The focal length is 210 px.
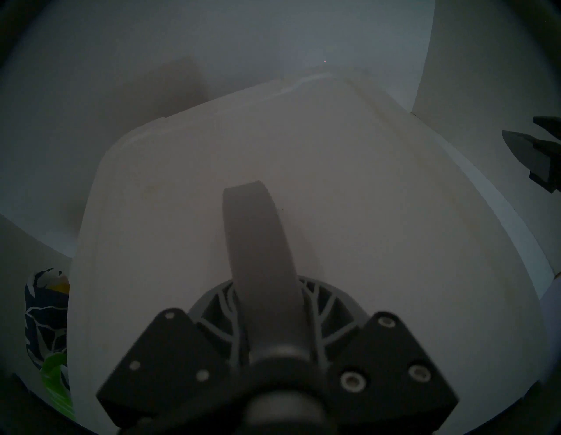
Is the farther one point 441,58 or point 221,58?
point 441,58

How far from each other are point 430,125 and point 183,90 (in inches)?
22.11

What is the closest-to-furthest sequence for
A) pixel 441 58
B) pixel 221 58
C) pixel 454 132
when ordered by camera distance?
pixel 221 58 → pixel 441 58 → pixel 454 132

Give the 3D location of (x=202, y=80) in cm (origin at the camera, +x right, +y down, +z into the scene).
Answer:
(-11.4, -20.3, 29.6)

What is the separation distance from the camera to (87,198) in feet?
1.17

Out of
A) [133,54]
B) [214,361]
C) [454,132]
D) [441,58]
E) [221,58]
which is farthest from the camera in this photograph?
[454,132]

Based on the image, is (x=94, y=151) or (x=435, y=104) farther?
(x=435, y=104)

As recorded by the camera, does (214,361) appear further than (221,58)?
No

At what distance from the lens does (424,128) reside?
491mm

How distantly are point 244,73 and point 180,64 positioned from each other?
0.10 metres

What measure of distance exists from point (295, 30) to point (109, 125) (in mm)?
318

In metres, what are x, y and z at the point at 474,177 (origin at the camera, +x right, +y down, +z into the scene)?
(0.421, -0.083, 0.396)

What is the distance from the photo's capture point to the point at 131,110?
284 mm

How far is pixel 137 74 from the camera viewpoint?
0.823ft

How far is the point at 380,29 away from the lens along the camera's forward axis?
31.9 cm

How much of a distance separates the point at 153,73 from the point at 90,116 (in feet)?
0.38

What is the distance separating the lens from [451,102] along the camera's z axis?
39.9cm

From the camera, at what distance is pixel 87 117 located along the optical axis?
0.26m

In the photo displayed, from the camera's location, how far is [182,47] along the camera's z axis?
0.25m

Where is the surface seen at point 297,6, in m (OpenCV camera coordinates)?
(0.026, -0.301, 0.256)

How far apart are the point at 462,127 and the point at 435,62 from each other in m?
0.15

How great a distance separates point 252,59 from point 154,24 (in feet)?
0.48

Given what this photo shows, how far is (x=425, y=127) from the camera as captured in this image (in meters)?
0.49
